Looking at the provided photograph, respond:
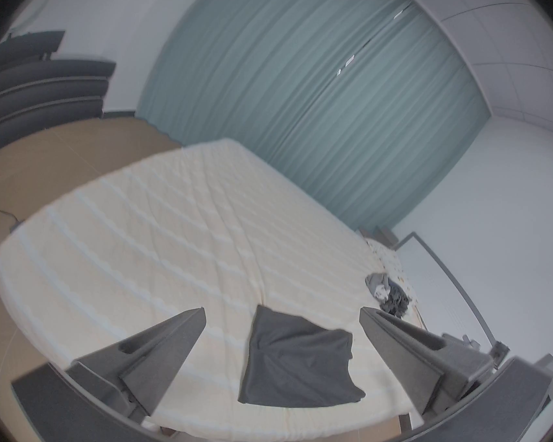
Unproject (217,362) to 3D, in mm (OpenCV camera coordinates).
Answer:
(-98, 228, 213)

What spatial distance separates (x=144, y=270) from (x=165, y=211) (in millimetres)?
167

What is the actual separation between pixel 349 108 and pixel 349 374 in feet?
5.991

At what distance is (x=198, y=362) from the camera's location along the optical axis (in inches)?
7.73

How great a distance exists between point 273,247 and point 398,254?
171.7 centimetres

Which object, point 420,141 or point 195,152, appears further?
point 420,141

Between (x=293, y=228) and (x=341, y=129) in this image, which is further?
(x=341, y=129)

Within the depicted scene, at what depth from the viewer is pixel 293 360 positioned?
0.904 ft

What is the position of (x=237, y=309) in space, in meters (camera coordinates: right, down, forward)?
(-0.080, 0.177, 0.309)

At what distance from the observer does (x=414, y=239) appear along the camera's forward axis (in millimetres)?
1493

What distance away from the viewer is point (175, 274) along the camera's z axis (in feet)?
0.925

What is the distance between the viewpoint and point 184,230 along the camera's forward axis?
37.0 cm

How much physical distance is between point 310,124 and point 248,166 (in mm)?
854

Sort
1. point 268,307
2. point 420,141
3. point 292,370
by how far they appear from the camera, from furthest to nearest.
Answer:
point 420,141 → point 268,307 → point 292,370

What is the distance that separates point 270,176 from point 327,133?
2.651 ft

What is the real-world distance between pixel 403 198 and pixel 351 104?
1.207m

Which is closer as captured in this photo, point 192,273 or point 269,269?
point 192,273

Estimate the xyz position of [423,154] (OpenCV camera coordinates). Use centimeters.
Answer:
(159.9, -75.3, 140.0)

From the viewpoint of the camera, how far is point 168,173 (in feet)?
1.550

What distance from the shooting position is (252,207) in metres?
0.660

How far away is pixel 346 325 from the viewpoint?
0.475 m

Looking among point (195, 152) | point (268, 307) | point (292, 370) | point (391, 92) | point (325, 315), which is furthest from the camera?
point (391, 92)

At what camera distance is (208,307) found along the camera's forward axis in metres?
0.278
